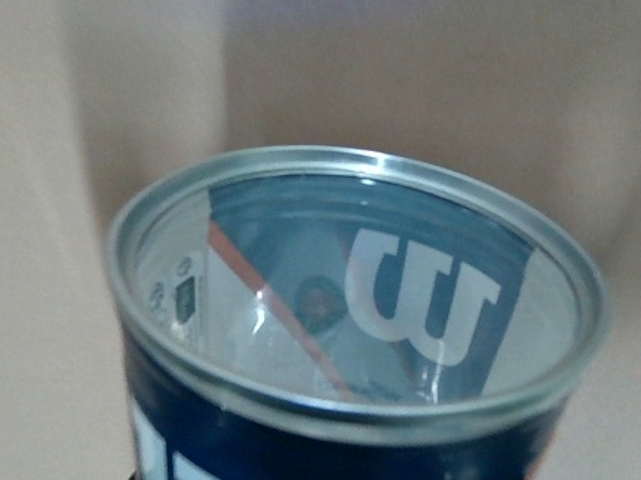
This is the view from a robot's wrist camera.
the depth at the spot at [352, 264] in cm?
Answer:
13.6 centimeters
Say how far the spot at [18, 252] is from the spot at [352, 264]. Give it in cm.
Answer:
9.3 centimeters
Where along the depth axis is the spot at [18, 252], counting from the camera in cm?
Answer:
16.1 centimeters
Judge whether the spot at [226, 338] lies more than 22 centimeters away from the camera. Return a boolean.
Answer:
false
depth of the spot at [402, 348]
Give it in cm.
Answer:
14.1 centimeters
